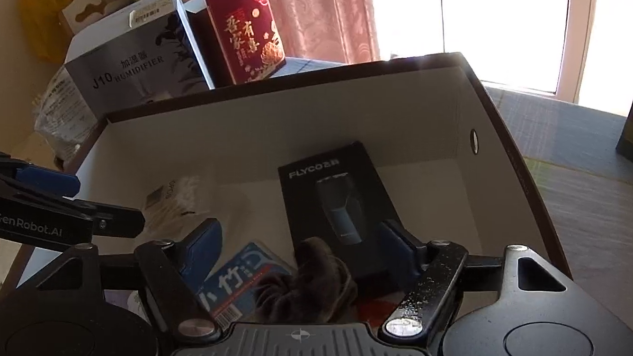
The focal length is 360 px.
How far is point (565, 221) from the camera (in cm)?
23.8
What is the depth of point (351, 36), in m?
1.410
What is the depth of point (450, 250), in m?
0.089
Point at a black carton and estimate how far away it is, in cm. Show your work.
Pixel: (333, 192)
Endpoints: (293, 243), (394, 210)
Size in pixels = sqrt((394 - 293)^2 + (243 - 210)^2) = 106 px
Real size: about 7.7 cm
Depth = focal length * real size / size in pixels = 360 * 7.7 / 106 = 26.2 cm
